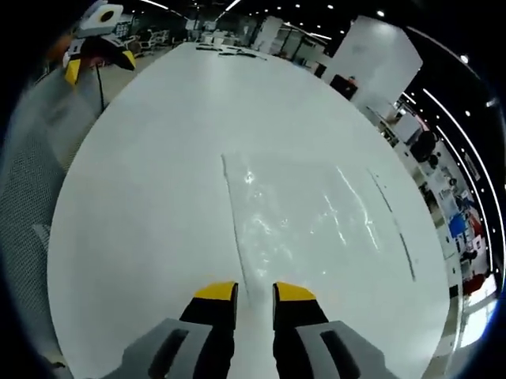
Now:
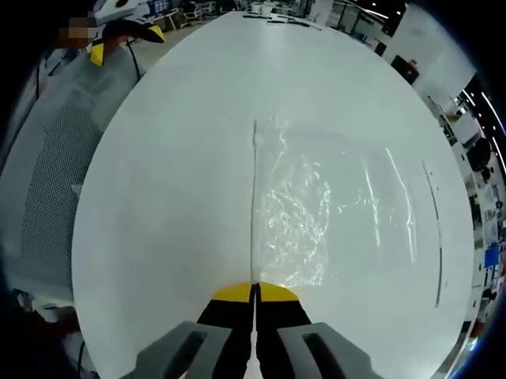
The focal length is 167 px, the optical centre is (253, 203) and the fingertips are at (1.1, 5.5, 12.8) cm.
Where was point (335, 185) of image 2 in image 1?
[298, 202]
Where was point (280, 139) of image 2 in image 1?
[247, 171]
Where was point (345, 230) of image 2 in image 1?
[314, 237]
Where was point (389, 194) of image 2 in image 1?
[344, 202]
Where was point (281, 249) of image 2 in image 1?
[266, 265]
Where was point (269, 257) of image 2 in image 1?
[258, 274]
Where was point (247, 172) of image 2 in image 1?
[224, 203]
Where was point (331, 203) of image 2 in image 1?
[298, 218]
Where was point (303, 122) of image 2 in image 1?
[262, 151]
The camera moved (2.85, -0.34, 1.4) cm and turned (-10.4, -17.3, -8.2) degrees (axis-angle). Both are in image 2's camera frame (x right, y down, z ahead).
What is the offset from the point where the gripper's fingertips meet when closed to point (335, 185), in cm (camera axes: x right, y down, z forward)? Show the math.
Same point in image 1: (298, 202)
Lens distortion: too large to triangulate
Depth by eye ≈ 15.9 cm
Right of the camera ≈ 8.5 cm
Down from the camera ≈ -1.8 cm
Offset = (right, down, depth) - fingertips = (8.5, -1.8, 15.9) - (1.1, 5.5, 12.8) = (7.4, -7.3, 3.1) cm
Between the fingers? no
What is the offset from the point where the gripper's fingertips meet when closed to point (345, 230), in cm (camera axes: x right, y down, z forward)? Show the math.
Same point in image 1: (314, 237)
Lens distortion: too large to triangulate
Depth by eye ≈ 14.5 cm
Right of the camera ≈ 9.0 cm
Down from the camera ≈ 2.6 cm
Offset = (right, down, depth) - fingertips = (9.0, 2.6, 14.5) - (1.1, 5.5, 12.8) = (7.9, -2.9, 1.7) cm
Between the fingers? no
